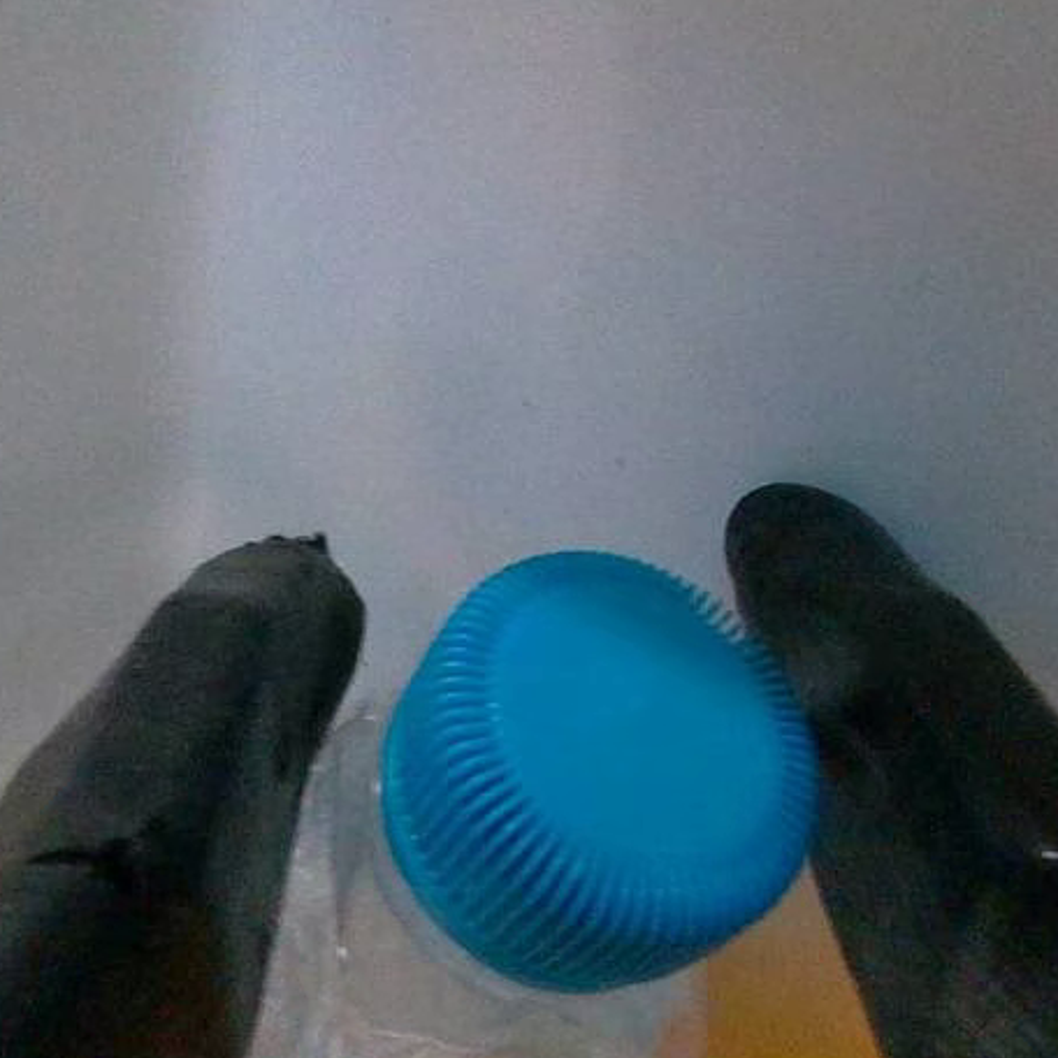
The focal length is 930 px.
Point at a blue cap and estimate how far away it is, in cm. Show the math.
Location: (597, 762)
Edge pixels: (441, 928), (740, 630)
Size in the image = √((740 - 441)² + (928 - 630)²) = 422 px
True size ≈ 3.6 cm
Distance from the camera = focal length × true size / size in the image = 930 × 3.6 / 422 = 7.9 cm
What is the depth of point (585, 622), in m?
0.079
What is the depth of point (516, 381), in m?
0.118
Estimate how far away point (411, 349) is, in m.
0.123
